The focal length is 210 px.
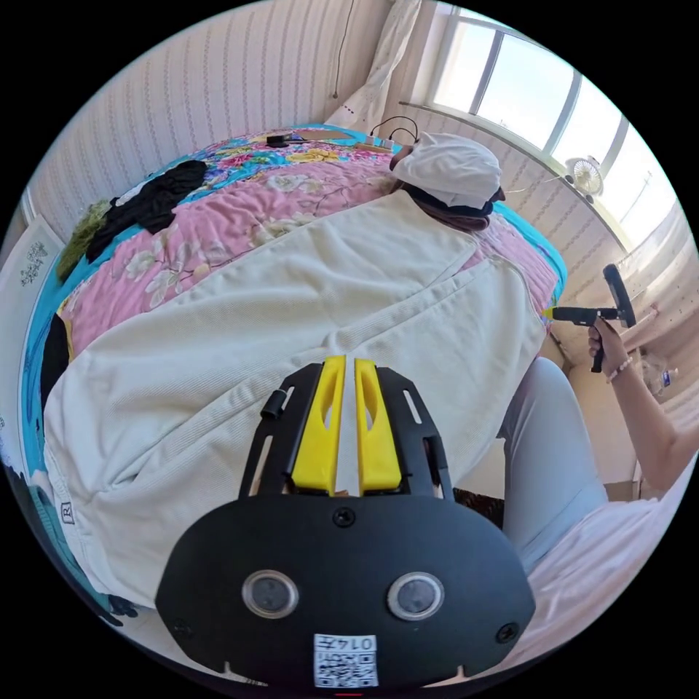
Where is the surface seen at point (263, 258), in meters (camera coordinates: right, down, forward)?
(-0.160, -0.181, 0.331)

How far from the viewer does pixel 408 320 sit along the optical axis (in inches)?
11.71

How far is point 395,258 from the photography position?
35.1 centimetres

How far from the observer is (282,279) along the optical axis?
12.00 inches

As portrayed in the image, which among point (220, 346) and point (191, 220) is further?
point (191, 220)

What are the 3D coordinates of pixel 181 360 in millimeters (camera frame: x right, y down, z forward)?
(-224, 3, 217)

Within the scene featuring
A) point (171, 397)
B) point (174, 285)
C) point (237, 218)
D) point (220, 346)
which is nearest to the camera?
point (171, 397)

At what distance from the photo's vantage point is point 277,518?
0.045 meters

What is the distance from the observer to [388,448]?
2.80 inches

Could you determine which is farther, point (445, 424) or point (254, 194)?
point (254, 194)

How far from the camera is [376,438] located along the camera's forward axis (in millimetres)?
75

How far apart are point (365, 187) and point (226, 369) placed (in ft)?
2.003

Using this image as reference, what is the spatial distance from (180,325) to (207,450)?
0.668ft

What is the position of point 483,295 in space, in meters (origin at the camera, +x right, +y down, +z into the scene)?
(0.270, -0.125, 0.355)

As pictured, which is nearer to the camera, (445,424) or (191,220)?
(445,424)

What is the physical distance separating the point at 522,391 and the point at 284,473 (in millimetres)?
513

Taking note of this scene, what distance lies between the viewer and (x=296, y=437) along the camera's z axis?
0.073 metres

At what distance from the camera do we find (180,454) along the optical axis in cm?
16.5

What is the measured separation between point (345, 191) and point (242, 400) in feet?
1.881

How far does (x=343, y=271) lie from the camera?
0.322 m

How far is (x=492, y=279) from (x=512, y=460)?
40.3cm

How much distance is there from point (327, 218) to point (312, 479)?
0.474 metres

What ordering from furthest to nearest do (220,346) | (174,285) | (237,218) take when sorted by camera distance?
(237,218), (174,285), (220,346)
